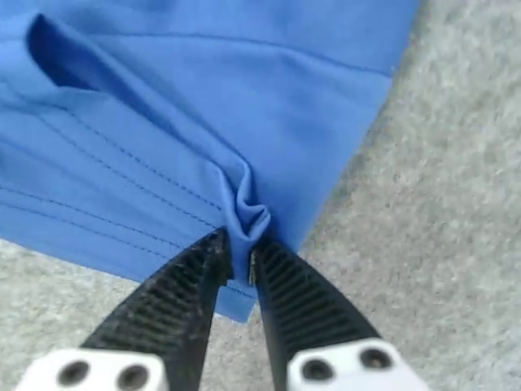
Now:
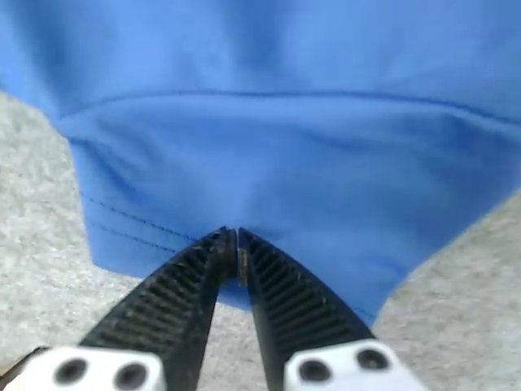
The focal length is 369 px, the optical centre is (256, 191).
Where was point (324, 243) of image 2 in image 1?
hidden
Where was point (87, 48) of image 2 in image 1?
out of view
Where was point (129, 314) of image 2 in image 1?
on the gripper
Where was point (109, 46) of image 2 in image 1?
out of view
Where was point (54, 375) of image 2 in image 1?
on the gripper
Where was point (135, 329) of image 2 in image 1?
on the gripper
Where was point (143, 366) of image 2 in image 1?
on the gripper
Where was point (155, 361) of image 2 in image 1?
on the gripper
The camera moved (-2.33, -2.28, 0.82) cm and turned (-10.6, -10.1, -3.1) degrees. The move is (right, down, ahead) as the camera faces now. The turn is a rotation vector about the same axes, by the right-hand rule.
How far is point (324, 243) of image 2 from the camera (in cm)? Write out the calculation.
Match in image 1: hidden, so can't triangulate
Estimated depth: about 13.2 cm
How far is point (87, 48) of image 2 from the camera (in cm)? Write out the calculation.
Match in image 1: out of view, so can't triangulate
Estimated depth: about 10.7 cm
